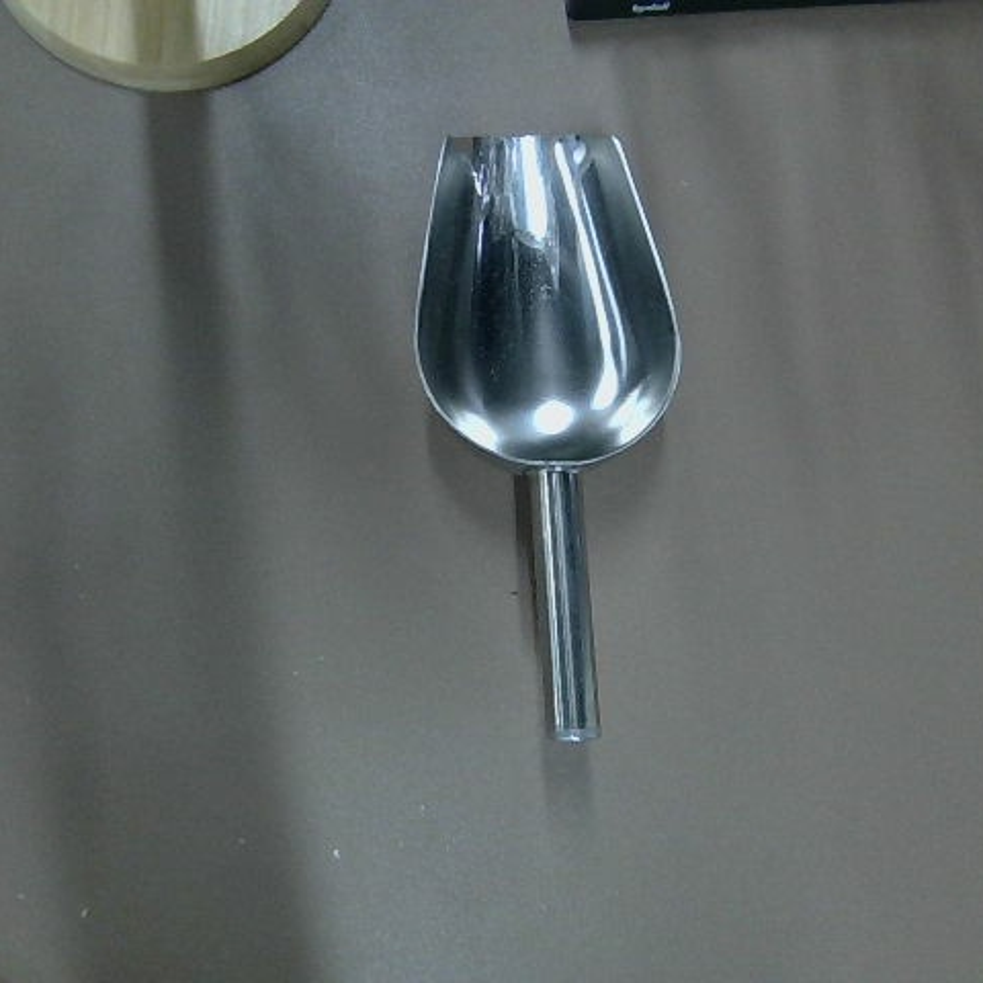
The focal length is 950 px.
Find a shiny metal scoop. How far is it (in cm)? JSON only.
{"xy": [547, 347], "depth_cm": 35.6}
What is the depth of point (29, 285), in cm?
37.3
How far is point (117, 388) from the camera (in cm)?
37.2
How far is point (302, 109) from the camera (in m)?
0.384
